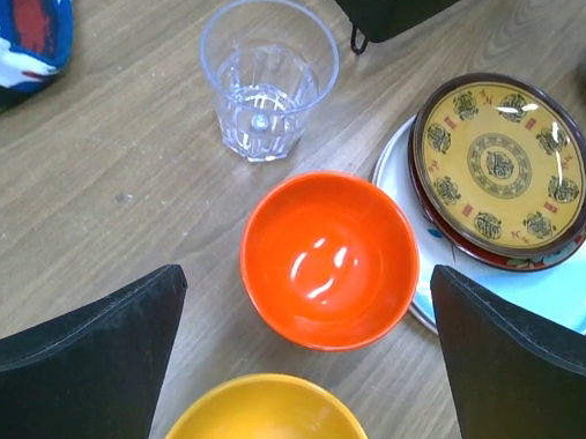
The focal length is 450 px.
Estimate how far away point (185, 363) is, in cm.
29.4
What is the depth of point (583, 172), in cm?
35.5
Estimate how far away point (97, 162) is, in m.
0.320
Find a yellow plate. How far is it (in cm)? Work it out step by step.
Pixel: (505, 170)
Opposite edges: (434, 95), (575, 236)
Span in the image = sqrt((575 - 434)^2 + (236 - 95)^2) = 199 px
Real span: about 14.9 cm
Depth = focal length * real span / span in the image = 450 * 14.9 / 199 = 33.7 cm
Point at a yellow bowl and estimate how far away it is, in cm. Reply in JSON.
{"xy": [269, 432], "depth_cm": 24.6}
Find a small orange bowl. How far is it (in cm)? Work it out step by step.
Pixel: (328, 245)
Opposite edges: (240, 261), (417, 261)
Span in the image = 417 - 240 = 177 px
Real span: about 11.0 cm
Depth = focal length * real span / span in the image = 450 * 11.0 / 177 = 28.0 cm
